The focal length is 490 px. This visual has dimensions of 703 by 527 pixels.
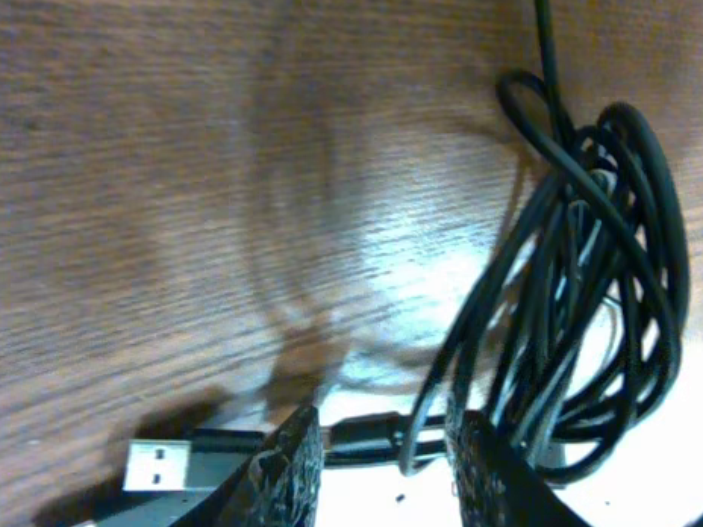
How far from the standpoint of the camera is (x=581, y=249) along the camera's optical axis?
0.471 feet

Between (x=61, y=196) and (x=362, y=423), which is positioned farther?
(x=362, y=423)

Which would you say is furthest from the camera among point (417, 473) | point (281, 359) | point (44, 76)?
point (417, 473)

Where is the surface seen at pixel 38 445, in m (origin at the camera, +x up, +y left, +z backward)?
(-0.038, 0.065, -0.109)

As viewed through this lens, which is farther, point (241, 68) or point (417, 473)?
point (417, 473)

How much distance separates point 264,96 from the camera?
104 millimetres

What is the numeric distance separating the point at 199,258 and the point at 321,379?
51 mm

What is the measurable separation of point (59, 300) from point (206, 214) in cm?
3.2

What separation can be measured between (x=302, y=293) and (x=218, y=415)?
3.7 cm

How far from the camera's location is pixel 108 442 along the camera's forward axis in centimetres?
11.6

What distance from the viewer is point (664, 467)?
32.6 centimetres

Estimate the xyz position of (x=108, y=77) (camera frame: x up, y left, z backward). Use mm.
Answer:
(33, 42, -90)

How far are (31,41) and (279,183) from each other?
0.05m

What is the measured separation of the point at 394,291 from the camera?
5.56 inches

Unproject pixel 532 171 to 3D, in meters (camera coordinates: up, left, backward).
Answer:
(0.029, -0.058, -0.151)

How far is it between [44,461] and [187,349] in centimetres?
3.6

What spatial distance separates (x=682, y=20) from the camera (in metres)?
0.16

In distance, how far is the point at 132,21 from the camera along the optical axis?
8.9cm

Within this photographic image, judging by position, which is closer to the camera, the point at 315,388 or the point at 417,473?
the point at 315,388

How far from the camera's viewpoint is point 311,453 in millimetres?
82

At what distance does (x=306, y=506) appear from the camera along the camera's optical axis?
0.268ft

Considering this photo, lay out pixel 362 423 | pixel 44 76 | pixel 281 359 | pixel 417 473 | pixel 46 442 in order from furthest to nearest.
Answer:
pixel 417 473, pixel 362 423, pixel 281 359, pixel 46 442, pixel 44 76

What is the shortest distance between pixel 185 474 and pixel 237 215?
0.213 ft
